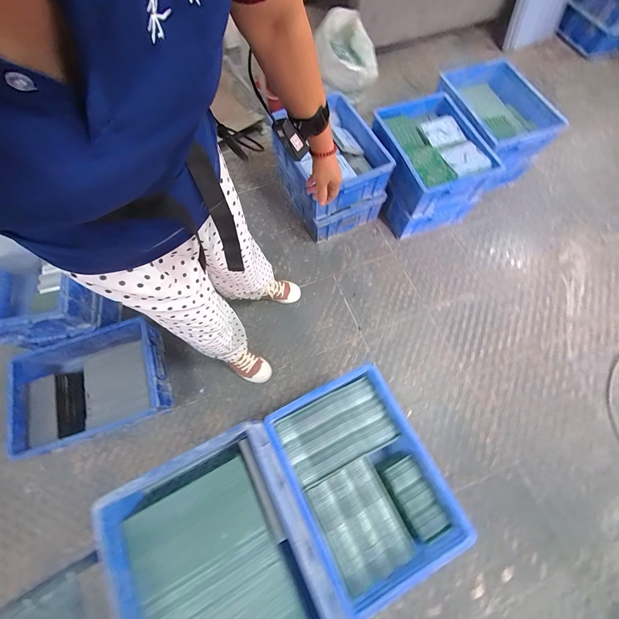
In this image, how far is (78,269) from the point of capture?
1.408 ft

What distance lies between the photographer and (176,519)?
0.62 meters

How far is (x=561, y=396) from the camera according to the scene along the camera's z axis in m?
1.12

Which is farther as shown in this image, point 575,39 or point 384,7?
point 575,39

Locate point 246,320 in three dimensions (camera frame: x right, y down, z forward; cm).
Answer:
(-26.5, 4.5, 121.1)

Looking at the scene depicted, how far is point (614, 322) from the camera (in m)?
1.23

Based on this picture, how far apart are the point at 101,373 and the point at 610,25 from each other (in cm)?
297.6

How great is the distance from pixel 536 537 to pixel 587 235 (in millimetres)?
1285

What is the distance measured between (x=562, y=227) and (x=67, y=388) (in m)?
2.24

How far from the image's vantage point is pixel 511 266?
4.348 ft

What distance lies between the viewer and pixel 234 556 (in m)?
0.59

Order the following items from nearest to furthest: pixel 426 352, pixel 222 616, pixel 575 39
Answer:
1. pixel 222 616
2. pixel 426 352
3. pixel 575 39

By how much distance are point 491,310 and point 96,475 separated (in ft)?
5.39

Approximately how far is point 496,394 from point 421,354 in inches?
11.97

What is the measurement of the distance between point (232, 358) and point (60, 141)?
918 mm

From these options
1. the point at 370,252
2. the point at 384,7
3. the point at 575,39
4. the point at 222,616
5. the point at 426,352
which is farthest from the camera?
the point at 575,39

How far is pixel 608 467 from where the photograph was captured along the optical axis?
3.420 feet

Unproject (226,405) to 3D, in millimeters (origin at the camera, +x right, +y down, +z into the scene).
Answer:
(-319, 361, 1102)

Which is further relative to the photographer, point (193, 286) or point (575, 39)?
point (575, 39)

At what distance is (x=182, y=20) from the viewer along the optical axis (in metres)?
0.20

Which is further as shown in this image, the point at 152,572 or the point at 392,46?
the point at 392,46

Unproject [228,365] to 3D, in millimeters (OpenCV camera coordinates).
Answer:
(-322, 219, 1146)

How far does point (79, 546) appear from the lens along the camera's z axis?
0.95 meters
